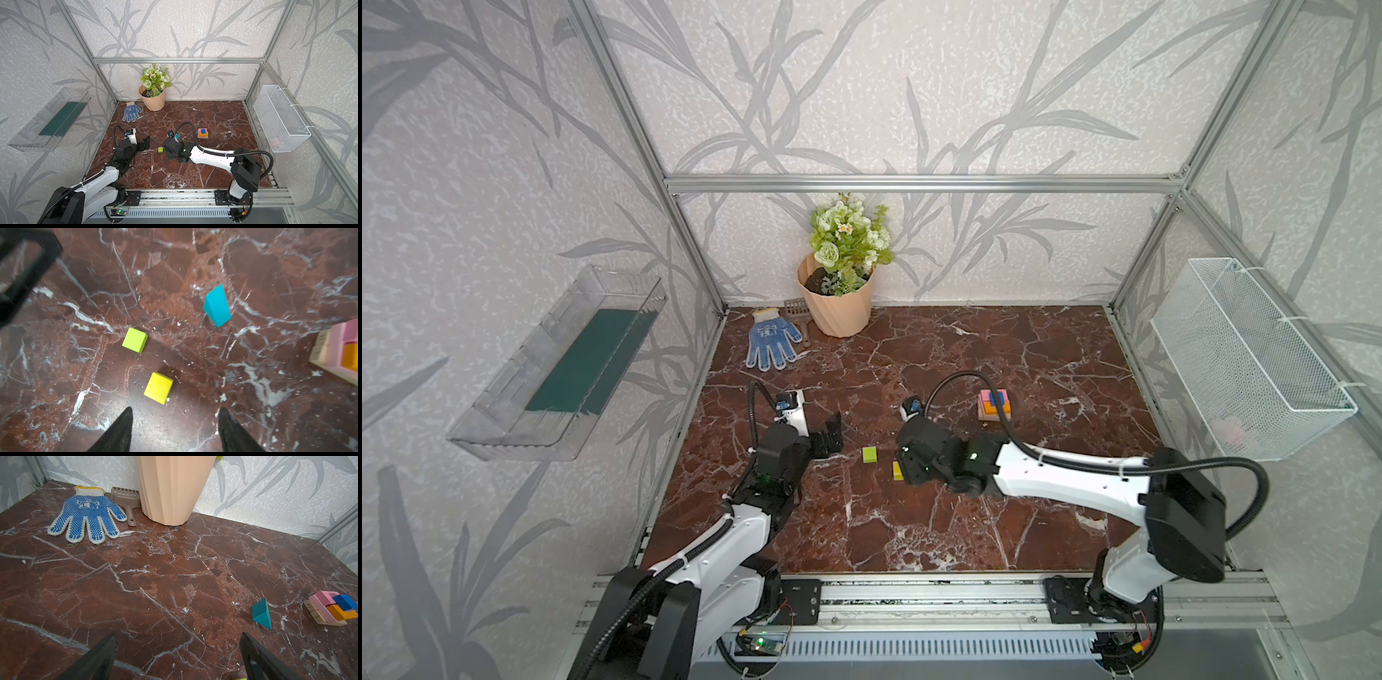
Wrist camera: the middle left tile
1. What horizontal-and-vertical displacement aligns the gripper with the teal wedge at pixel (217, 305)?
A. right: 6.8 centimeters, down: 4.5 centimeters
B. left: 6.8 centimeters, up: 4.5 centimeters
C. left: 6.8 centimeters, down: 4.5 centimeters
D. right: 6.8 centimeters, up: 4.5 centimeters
D. right: 6.8 centimeters, up: 4.5 centimeters
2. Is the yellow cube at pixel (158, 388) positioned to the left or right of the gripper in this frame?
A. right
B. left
B. left
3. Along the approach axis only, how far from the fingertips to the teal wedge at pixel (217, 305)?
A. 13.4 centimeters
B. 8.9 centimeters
A. 13.4 centimeters
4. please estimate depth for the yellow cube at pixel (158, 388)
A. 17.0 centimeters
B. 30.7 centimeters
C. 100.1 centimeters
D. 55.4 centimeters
A. 17.0 centimeters
